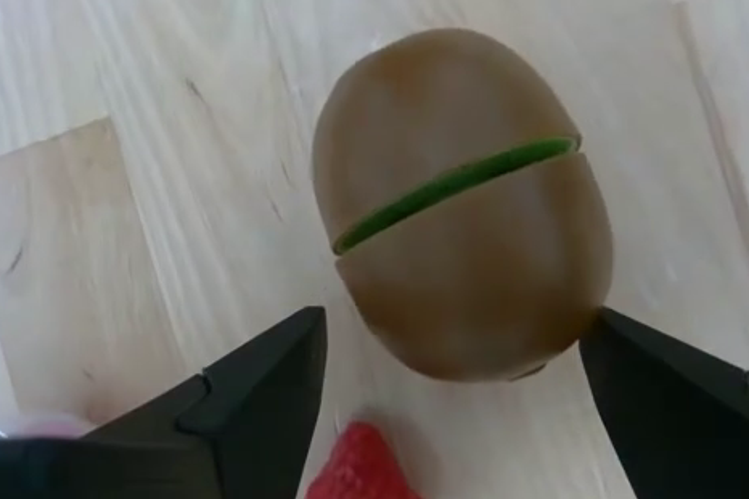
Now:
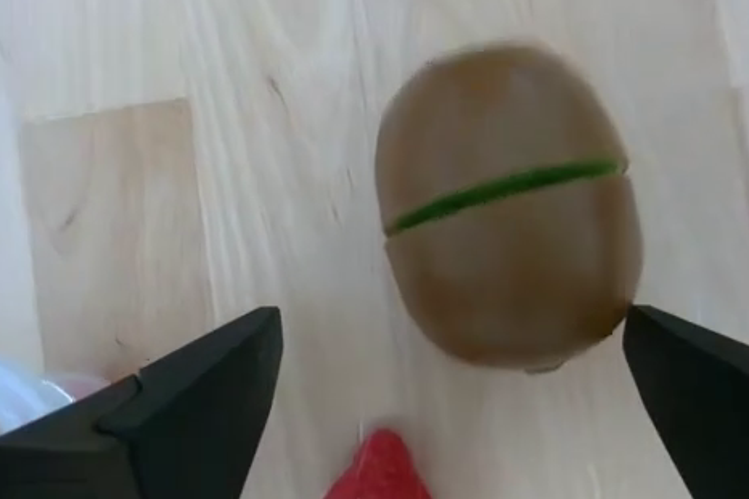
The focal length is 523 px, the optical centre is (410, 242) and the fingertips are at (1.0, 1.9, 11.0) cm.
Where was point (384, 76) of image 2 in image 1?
[304, 62]
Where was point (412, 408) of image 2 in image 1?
[386, 399]
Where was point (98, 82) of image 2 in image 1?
[20, 117]
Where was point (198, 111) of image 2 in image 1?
[122, 127]
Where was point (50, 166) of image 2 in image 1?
out of view
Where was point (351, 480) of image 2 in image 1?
[327, 478]
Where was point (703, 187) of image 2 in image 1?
[658, 117]
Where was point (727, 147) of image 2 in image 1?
[678, 68]
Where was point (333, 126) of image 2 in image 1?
[259, 120]
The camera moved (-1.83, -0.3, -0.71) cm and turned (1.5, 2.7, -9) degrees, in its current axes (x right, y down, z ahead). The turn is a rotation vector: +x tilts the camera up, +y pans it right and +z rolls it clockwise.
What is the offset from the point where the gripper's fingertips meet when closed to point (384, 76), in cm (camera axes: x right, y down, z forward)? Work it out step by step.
Match in image 1: (304, 62)
Lens distortion: small
Without the rotation = (304, 62) rotated by (-1.5, -2.7, 9) degrees = (308, 59)
Disparity in x = 308 - 384 = -76 px
Pixels from centre = 308 - 410 = -102 px
Depth = (focal length * move right - pixels from centre * move ahead) / disparity = (523 * (-1.83) - (-102) * (-0.71)) / (-76) = (-957.09 - 72.42) / (-76) = -1029.51 / (-76) = 13.5 cm
Right of the camera = (x - centre x) * depth / focal length = (384 - 410) * 13.5 / 523 = -0.7 cm
Down from the camera = (y - centre y) * depth / focal length = (76 - 242) * 13.5 / 523 = -4.3 cm
From the fingertips = (right, down, depth) - fingertips = (-0.7, -4.3, 13.5) - (1.0, 1.9, 11.0) = (-1.7, -6.2, 2.5) cm
Is that point where the fingertips would close? no
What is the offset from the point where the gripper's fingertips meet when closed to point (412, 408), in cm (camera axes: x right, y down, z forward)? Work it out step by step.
Match in image 1: (386, 399)
Lens distortion: small
Without the rotation = (386, 399) rotated by (-1.5, -2.7, 9) degrees = (335, 407)
Disparity in x = 335 - 412 = -77 px
Pixels from centre = 335 - 410 = -75 px
Depth = (focal length * move right - pixels from centre * move ahead) / disparity = (523 * (-1.83) - (-75) * (-0.71)) / (-77) = (-957.09 - 53.25) / (-77) = -1010.34 / (-77) = 13.1 cm
Right of the camera = (x - centre x) * depth / focal length = (412 - 410) * 13.1 / 523 = 0.1 cm
Down from the camera = (y - centre y) * depth / focal length = (408 - 242) * 13.1 / 523 = 4.2 cm
From the fingertips = (right, down, depth) - fingertips = (0.1, 4.2, 13.1) - (1.0, 1.9, 11.0) = (-0.9, 2.3, 2.1) cm
Is that point where the fingertips would close? no
